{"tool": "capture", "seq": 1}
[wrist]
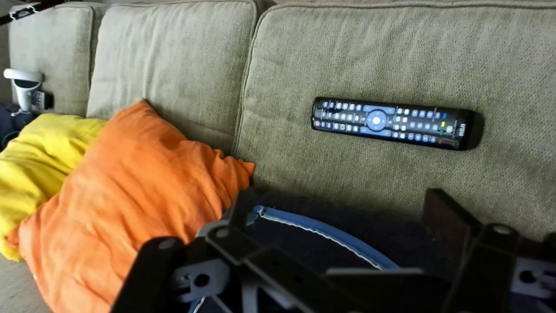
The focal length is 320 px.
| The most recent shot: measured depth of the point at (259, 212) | 39.3 centimeters. |
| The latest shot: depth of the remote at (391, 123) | 38.4 centimeters. |
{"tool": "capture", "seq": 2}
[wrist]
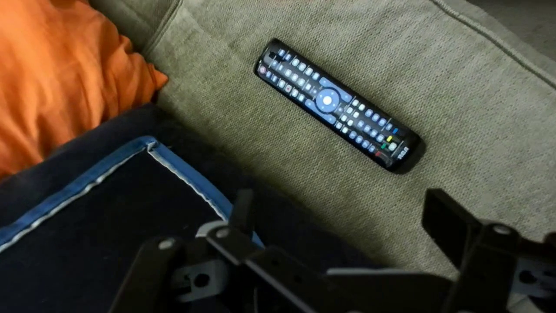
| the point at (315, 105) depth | 33.9 centimeters. |
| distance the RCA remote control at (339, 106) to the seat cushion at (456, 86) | 11.7 centimeters. |
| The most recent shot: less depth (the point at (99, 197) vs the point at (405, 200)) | The point at (99, 197). |
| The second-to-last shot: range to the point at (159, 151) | 51.7 centimeters. |
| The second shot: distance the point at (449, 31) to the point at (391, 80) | 7.4 centimeters. |
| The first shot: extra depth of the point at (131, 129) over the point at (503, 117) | 20.1 centimeters. |
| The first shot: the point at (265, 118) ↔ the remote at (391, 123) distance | 21.2 centimeters. |
